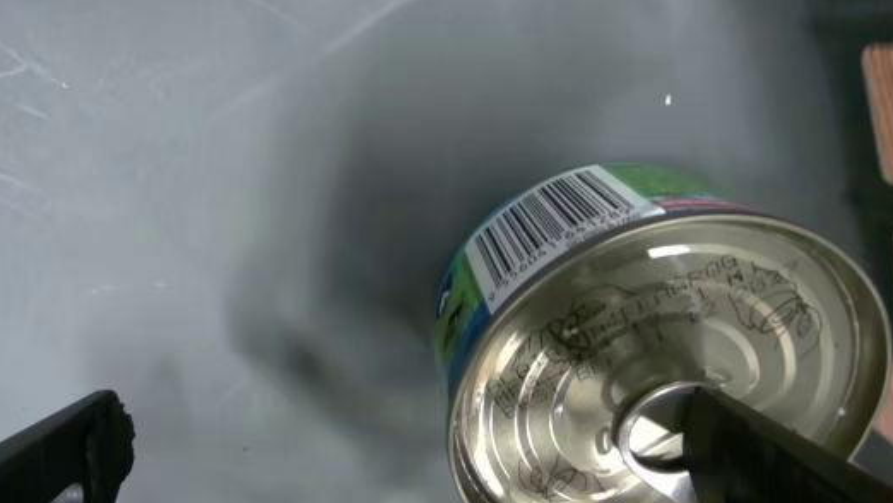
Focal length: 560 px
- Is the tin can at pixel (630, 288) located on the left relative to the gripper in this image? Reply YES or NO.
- NO.
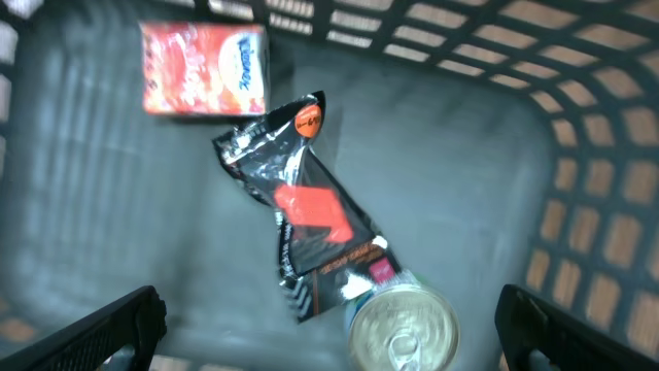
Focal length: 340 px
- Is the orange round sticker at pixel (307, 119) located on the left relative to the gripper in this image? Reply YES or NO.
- YES.
